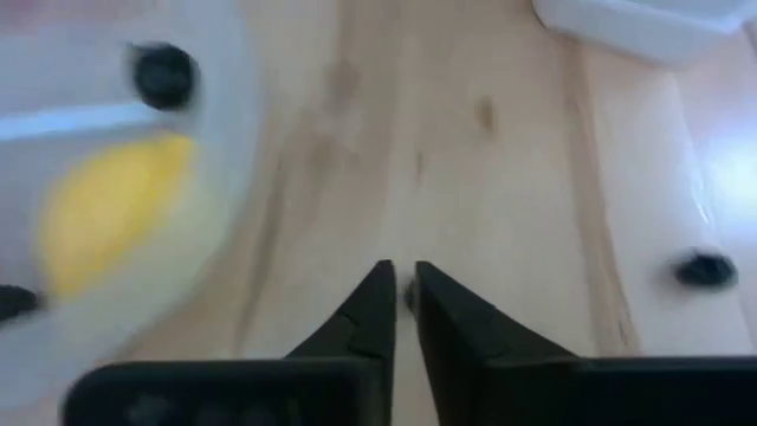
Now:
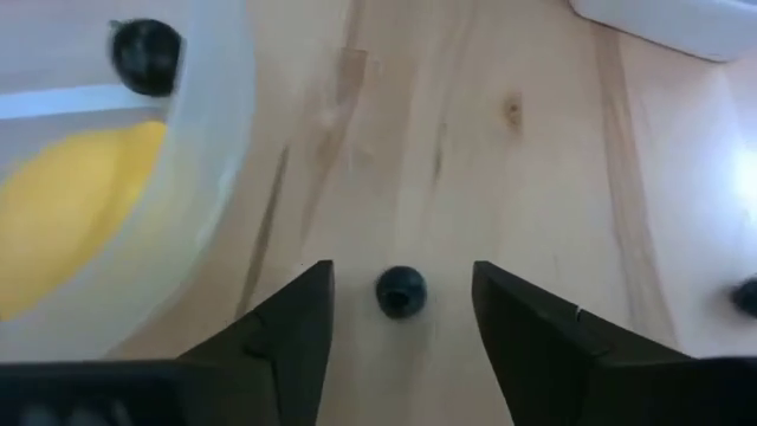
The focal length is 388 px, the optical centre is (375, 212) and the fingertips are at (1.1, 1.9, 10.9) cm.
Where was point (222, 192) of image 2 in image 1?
[233, 199]
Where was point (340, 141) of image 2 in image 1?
[332, 146]
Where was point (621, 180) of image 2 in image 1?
[584, 176]
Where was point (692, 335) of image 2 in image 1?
[643, 306]
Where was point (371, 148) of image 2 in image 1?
[361, 152]
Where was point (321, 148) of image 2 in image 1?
[316, 153]
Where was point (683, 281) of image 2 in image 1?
[635, 260]
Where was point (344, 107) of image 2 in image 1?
[336, 116]
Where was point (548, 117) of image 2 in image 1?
[519, 120]
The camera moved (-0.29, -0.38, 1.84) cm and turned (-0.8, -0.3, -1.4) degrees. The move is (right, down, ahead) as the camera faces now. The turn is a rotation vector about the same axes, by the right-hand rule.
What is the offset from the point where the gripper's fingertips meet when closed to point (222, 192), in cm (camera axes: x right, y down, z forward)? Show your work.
Same point in image 1: (233, 199)
Lens distortion: small
With the camera's turn undone = (233, 199) rotated by (0.8, 0.3, 1.4) degrees = (236, 190)
Parallax in x = 236 - 222 = 14 px
Pixels from centre = 236 - 375 = -139 px
Depth = (focal length * move right - pixels from centre * move ahead) / parallax = (388 * (-0.29) - (-139) * 1.84) / 14 = (-112.52 - (-255.76)) / 14 = 143.24 / 14 = 10.2 cm
Right of the camera = (x - centre x) * depth / focal length = (222 - 375) * 10.2 / 388 = -4.0 cm
Down from the camera = (y - centre y) * depth / focal length = (192 - 212) * 10.2 / 388 = -0.5 cm
Offset = (right, down, depth) - fingertips = (-4.0, -0.5, 10.2) - (1.1, 1.9, 10.9) = (-5.1, -2.4, -0.7) cm
If I closed now, would that point be between the fingertips? no
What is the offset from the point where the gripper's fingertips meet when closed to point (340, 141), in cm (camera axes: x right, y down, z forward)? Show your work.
Same point in image 1: (332, 146)
Lens distortion: small
With the camera's turn undone = (332, 146) rotated by (0.8, 0.3, 1.4) degrees = (336, 139)
Parallax in x = 336 - 340 = -4 px, too small to triangulate
Depth: about 14.4 cm
Right of the camera = (x - centre x) * depth / focal length = (340 - 375) * 14.4 / 388 = -1.3 cm
Down from the camera = (y - centre y) * depth / focal length = (141 - 212) * 14.4 / 388 = -2.6 cm
Offset = (right, down, depth) - fingertips = (-1.3, -2.6, 14.4) - (1.1, 1.9, 10.9) = (-2.4, -4.5, 3.5) cm
If I closed now, would that point be between the fingertips? no
